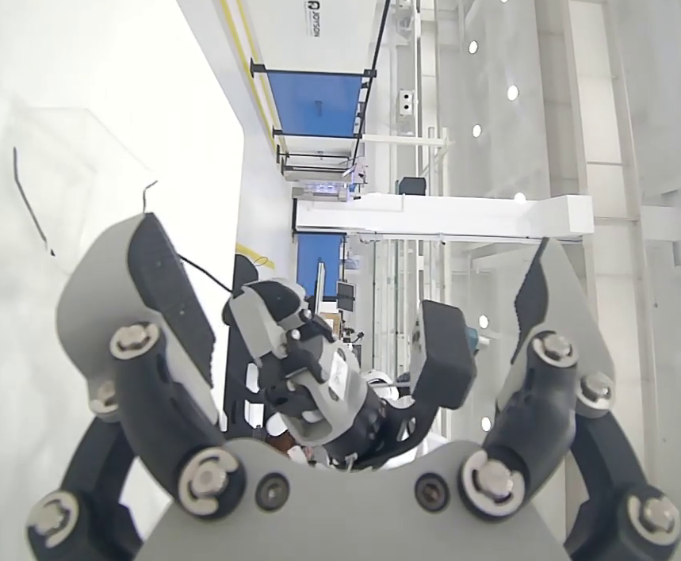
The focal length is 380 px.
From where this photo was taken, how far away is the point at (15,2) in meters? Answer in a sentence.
From the look of it, the point at (15,2) is 0.19 metres from the camera.
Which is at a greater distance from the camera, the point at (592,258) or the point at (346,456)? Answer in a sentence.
Between the point at (592,258) and the point at (346,456), the one lying at greater depth is the point at (592,258).
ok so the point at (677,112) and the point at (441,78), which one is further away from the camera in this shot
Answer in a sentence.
Comparing how far the point at (677,112) and the point at (441,78) are from the camera, the farther is the point at (441,78).
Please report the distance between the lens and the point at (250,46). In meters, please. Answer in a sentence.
In camera coordinates, the point at (250,46) has a depth of 2.82 metres.
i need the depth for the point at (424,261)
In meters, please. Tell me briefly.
The point at (424,261) sits 5.97 metres from the camera.
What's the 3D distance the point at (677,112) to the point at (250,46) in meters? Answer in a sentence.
The actual distance between the point at (677,112) and the point at (250,46) is close to 4.11 metres.
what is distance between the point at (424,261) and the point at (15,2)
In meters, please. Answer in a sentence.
The distance separating the point at (424,261) and the point at (15,2) is roughly 5.97 metres.
